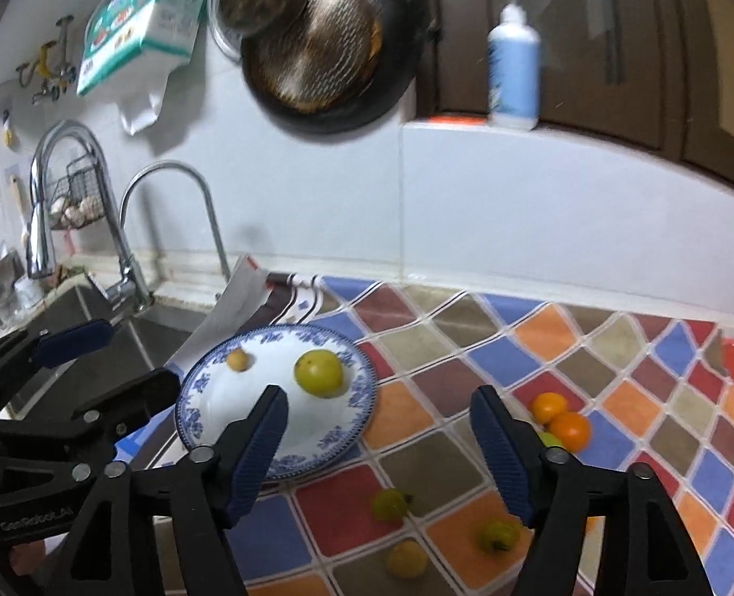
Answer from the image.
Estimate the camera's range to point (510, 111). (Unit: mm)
It's 300 millimeters away.

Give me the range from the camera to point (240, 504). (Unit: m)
The depth is 0.065 meters.

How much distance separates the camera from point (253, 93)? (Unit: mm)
The camera is 336 millimeters from point (253, 93).

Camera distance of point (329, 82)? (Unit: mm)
Looks like 295 millimeters.

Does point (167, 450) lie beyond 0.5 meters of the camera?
no

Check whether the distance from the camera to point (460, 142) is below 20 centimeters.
no

